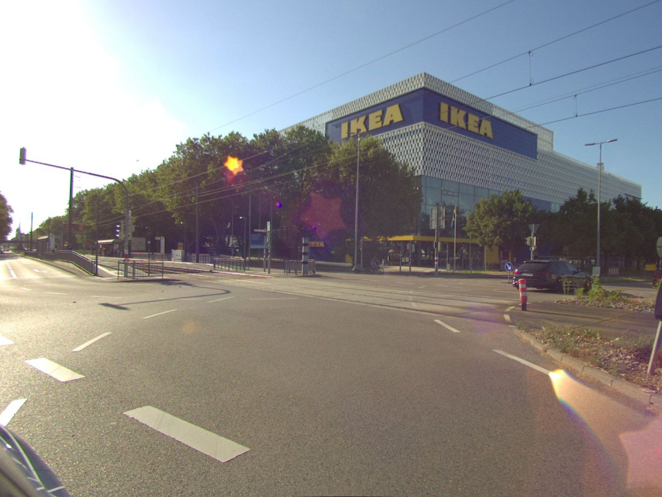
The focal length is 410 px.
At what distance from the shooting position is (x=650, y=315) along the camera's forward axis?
10010mm

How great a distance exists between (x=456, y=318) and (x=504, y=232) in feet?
153

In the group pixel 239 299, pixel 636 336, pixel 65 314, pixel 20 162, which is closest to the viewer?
pixel 636 336

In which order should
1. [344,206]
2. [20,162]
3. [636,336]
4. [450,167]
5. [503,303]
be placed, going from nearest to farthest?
1. [636,336]
2. [503,303]
3. [20,162]
4. [344,206]
5. [450,167]

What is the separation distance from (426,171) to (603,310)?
199 feet

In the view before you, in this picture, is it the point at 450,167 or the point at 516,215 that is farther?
the point at 450,167

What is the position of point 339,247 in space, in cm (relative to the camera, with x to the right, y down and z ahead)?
(119, -19, 5259)

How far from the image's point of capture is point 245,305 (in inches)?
471

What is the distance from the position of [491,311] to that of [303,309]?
5008 millimetres

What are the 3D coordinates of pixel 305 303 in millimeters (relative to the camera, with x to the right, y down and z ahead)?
(-746, 1598, 12426)

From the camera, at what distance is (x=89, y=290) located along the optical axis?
17769 millimetres

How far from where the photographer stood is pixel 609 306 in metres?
11.6

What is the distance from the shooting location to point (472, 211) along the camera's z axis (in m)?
60.6

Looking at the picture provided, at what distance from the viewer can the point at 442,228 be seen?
36367mm

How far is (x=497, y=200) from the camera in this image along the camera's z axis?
187 feet

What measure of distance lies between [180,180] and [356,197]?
107ft

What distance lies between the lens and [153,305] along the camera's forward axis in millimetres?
12385

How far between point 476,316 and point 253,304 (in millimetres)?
6289

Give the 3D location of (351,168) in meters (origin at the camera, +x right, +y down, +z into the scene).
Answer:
(2.55, -9.60, 50.98)

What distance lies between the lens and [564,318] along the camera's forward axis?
31.5ft

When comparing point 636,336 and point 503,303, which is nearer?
point 636,336

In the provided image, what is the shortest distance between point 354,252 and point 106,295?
37.8 meters

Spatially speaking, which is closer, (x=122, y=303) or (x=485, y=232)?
(x=122, y=303)
